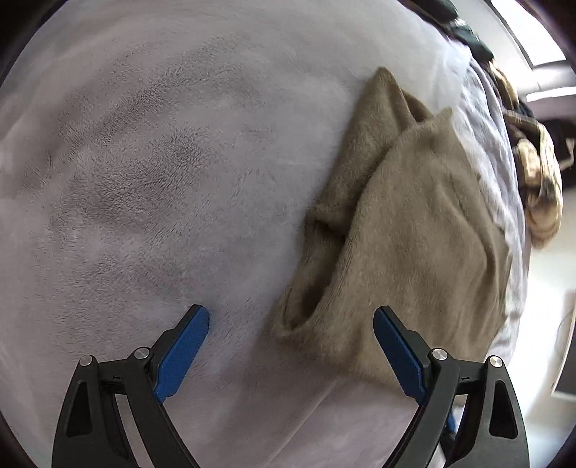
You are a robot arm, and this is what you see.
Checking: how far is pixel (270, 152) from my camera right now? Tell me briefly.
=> Maybe 4.7 inches.
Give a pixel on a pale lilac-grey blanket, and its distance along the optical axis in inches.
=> (162, 162), 3.7 inches
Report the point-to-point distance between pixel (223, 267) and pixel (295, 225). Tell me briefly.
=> Approximately 1.9 inches.
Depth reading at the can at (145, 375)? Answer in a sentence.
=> I can't find the can in this picture.
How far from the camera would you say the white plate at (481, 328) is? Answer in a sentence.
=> This photo doesn't show any white plate.
